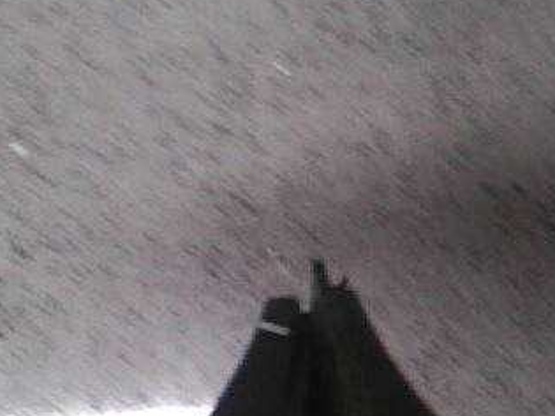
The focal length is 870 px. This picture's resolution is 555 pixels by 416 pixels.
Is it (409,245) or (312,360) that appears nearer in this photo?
(312,360)

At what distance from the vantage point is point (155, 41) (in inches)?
10.52

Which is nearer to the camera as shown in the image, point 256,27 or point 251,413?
point 251,413

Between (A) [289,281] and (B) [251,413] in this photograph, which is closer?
(B) [251,413]

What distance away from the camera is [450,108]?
0.853 ft

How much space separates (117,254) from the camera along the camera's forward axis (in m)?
0.265

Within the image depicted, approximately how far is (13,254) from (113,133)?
47 mm

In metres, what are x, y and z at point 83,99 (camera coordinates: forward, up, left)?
(0.268, 0.034, 0.060)

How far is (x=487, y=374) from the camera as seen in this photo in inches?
10.07

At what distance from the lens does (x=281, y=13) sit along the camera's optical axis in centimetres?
26.5

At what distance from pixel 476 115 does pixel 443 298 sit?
5.6 centimetres

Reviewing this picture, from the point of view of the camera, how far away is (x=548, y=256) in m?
0.256

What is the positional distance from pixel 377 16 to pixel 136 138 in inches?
3.28

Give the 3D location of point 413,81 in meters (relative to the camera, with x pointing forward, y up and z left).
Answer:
(0.261, 0.038, -0.041)

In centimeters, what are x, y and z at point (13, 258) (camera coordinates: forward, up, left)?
(26.7, -1.5, 7.9)

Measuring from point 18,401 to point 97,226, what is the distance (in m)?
0.055

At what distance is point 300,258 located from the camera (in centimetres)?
26.1

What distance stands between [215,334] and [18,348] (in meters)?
0.059

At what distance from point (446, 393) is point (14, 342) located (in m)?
0.128

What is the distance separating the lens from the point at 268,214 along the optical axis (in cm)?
26.2

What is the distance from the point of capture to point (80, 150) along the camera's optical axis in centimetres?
26.7
